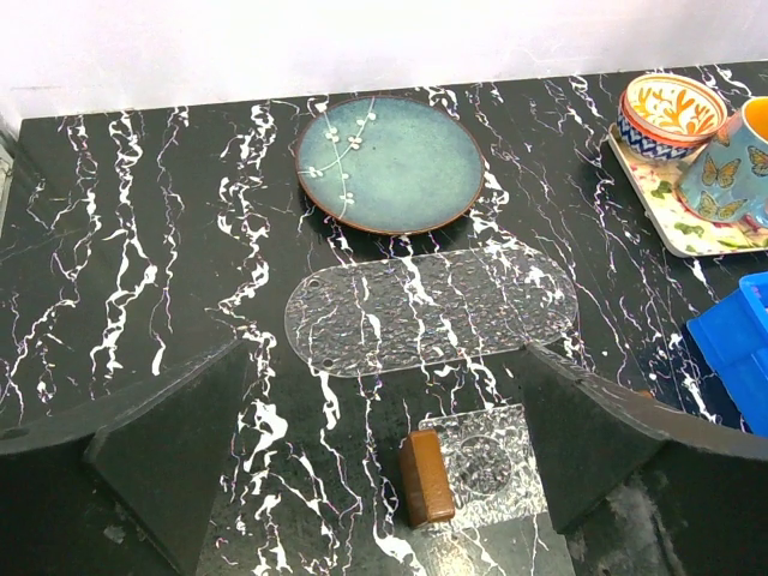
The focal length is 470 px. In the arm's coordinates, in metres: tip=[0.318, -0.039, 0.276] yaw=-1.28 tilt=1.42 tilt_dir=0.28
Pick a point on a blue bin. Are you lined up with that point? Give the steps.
Blue bin: at (729, 333)
Going straight down, the gripper lands at: (355, 490)
Gap right in the picture ~ 0.338 m
Gap up in the picture ~ 0.135 m
Picture right, in the arm's axes = (cos(yaw), sin(yaw)) = (cos(-1.28), sin(-1.28)) = (0.287, -0.958)
Picture up, in the arm's axes = (-sin(yaw), cos(yaw)) = (0.958, 0.287)
Move = gap right * picture right + gap up * picture up = 0.338 * (0.287, -0.958) + 0.135 * (0.958, 0.287) = (0.226, -0.285) m
Target = tip + move = (0.318, -0.039) + (0.226, -0.285) = (0.544, -0.324) m
Distance to move = sqrt(0.226**2 + (-0.285)**2) = 0.364 m
Lined up (within 0.02 m)? 0.364 >= 0.02, so no
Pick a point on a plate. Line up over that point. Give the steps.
Plate: at (385, 162)
Going straight down, the gripper lands at: (355, 490)
Gap right in the picture ~ 0.020 m
Gap up in the picture ~ 0.355 m
Picture right, in the arm's axes = (cos(yaw), sin(yaw)) = (cos(-1.28), sin(-1.28)) = (0.287, -0.958)
Picture up, in the arm's axes = (-sin(yaw), cos(yaw)) = (0.958, 0.287)
Move = gap right * picture right + gap up * picture up = 0.020 * (0.287, -0.958) + 0.355 * (0.958, 0.287) = (0.346, 0.083) m
Target = tip + move = (0.318, -0.039) + (0.346, 0.083) = (0.664, 0.044) m
Distance to move = sqrt(0.346**2 + 0.083**2) = 0.356 m
Lined up already (within 0.02 m)? 0.356 >= 0.02, so no
